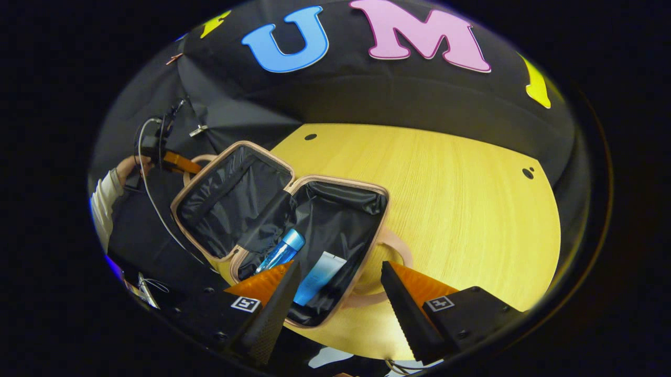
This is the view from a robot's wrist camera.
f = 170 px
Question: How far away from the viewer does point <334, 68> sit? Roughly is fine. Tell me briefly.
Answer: Maybe 0.40 metres.

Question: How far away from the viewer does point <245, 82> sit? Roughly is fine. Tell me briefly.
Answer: Maybe 0.49 metres.

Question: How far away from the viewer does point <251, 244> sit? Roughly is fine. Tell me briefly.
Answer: Maybe 0.28 metres.

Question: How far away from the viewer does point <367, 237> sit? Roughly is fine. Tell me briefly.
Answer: Maybe 0.30 metres.

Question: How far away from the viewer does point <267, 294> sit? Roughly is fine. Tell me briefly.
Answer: Maybe 0.08 metres.

